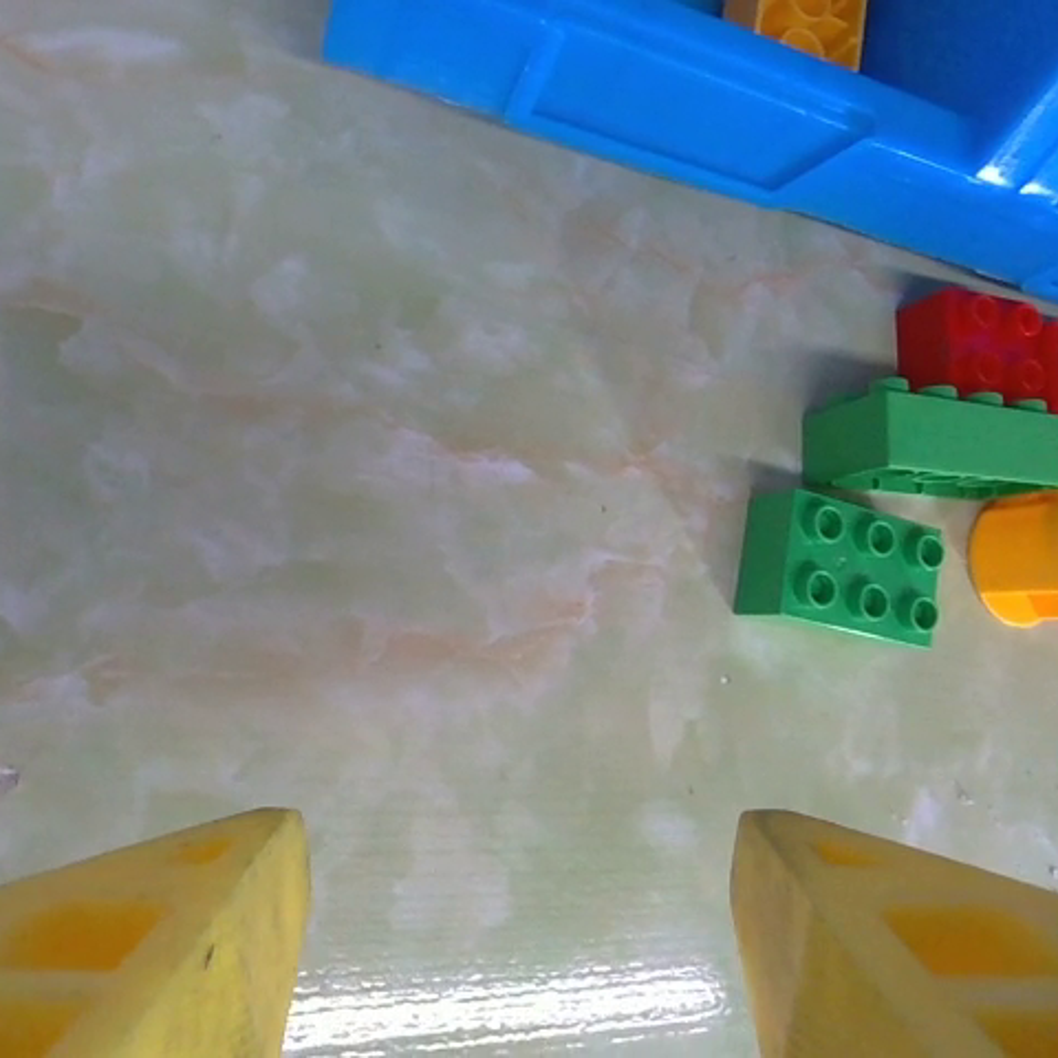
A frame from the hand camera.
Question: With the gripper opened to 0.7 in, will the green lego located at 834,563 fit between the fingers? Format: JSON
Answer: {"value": false}

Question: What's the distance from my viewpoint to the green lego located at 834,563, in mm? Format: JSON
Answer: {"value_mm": 213}

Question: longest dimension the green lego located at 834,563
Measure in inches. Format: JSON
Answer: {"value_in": 1.9}

